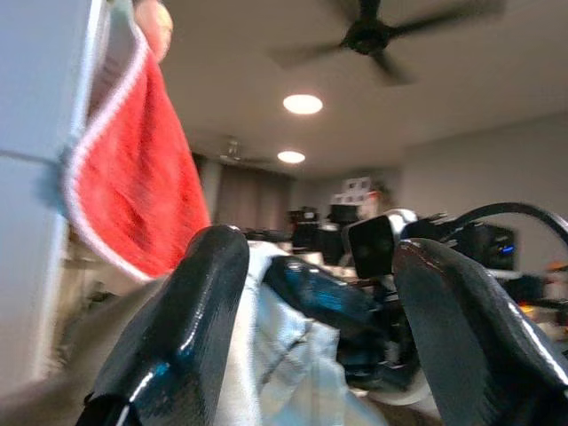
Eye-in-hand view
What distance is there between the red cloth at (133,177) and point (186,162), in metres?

0.073 m

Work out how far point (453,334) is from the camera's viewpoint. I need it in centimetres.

7.1 cm

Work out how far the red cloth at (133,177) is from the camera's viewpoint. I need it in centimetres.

34.0 cm

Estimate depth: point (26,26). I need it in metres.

0.272 m

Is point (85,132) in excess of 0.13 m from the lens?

Yes

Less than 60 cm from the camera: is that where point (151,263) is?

Yes

